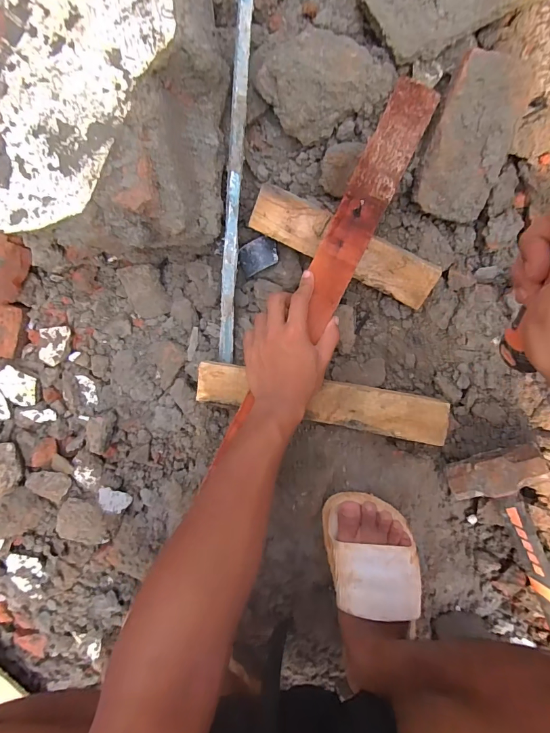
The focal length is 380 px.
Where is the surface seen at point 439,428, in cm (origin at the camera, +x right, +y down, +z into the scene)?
(20.7, 7.8, 48.0)

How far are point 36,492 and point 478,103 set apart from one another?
782mm

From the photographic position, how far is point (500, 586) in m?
0.52

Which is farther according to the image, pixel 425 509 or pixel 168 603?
pixel 425 509

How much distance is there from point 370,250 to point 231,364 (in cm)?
23.4

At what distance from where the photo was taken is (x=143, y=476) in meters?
0.60

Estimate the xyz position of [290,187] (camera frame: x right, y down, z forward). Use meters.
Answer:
(0.021, -0.243, 0.521)

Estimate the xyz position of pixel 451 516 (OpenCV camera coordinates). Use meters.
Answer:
(0.246, 0.209, 0.533)

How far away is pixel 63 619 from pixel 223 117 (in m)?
0.82

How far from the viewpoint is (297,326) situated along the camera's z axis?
1.366ft

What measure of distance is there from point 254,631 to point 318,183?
2.174 ft

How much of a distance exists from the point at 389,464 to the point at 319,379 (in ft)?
0.58

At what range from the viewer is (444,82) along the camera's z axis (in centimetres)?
44.9

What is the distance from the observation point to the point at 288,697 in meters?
0.41

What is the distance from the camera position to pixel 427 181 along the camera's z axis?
0.45 metres

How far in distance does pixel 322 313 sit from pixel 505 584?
444mm

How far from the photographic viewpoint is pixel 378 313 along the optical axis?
528mm

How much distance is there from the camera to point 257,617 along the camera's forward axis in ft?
1.93

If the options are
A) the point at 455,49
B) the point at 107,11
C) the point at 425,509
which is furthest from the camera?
the point at 425,509

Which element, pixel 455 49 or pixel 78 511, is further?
pixel 78 511

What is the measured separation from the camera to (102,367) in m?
0.58

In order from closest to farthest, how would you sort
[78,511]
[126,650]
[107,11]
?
1. [126,650]
2. [107,11]
3. [78,511]

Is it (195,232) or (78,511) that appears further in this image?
(78,511)
